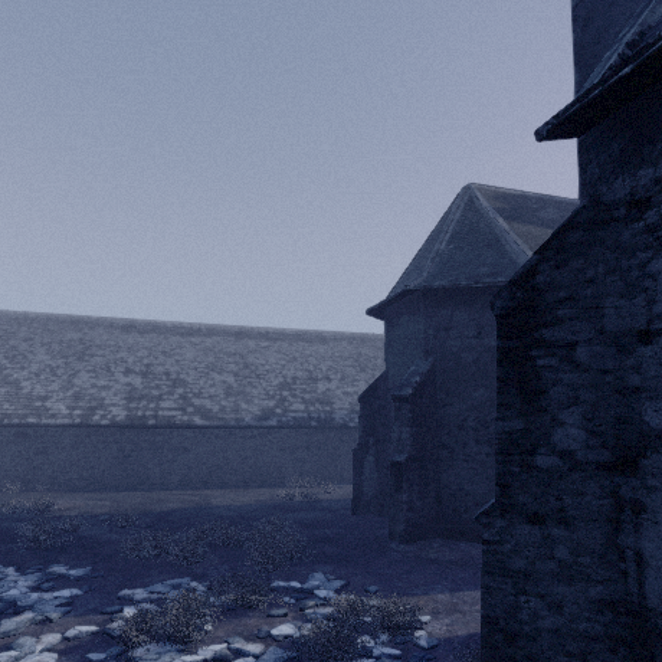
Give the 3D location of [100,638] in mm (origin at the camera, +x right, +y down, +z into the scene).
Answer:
(-3557, 4744, 6708)

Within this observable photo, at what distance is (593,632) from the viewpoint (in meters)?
5.15

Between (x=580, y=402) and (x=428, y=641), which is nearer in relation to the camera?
(x=580, y=402)

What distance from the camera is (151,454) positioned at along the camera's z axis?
827 inches

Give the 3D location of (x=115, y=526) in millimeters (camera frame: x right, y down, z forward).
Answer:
(-6459, 5882, 13267)

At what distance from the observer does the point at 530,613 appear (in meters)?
5.41

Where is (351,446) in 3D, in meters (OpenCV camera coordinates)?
(1.06, 6.16, 23.92)

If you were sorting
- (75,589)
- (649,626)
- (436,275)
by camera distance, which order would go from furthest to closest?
(436,275) → (75,589) → (649,626)

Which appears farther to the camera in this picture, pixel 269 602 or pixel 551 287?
pixel 269 602

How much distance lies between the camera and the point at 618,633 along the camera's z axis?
5067 mm

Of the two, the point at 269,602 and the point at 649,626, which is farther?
the point at 269,602

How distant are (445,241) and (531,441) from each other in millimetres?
10648

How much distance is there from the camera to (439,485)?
43.3 ft

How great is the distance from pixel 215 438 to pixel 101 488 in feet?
17.8

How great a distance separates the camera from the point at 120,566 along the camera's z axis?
32.6 ft

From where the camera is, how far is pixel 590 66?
9706mm

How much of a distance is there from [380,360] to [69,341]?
723 inches

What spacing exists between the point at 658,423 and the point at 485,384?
26.9 ft

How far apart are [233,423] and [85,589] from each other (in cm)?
1374

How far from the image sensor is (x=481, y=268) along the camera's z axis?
1394 cm

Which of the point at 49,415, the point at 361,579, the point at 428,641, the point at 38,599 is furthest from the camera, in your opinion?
the point at 49,415

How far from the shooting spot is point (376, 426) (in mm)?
16194

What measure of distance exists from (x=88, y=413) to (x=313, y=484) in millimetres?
10980
